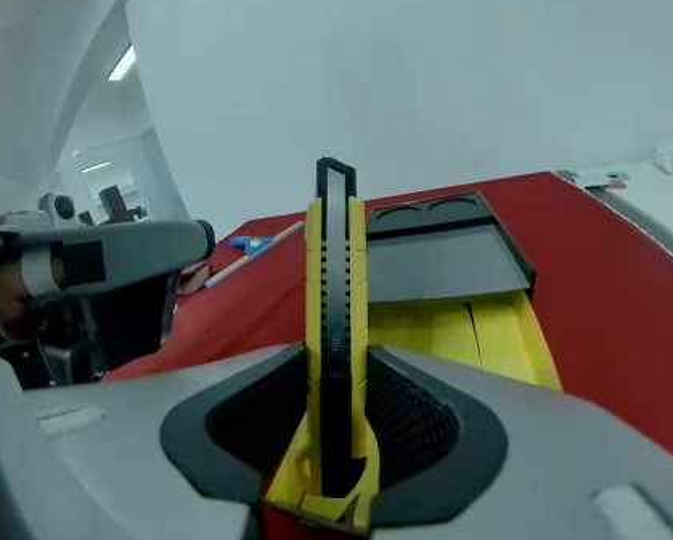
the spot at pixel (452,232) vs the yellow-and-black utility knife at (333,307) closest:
the yellow-and-black utility knife at (333,307)
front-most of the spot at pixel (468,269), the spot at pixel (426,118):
the spot at pixel (468,269)
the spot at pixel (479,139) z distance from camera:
16.9 in
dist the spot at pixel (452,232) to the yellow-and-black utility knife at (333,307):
9.8 in
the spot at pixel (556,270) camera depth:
9.1 in
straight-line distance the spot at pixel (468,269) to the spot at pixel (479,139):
15.0 in
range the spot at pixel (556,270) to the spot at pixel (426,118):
16.3 in
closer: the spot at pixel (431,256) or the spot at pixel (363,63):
the spot at pixel (431,256)
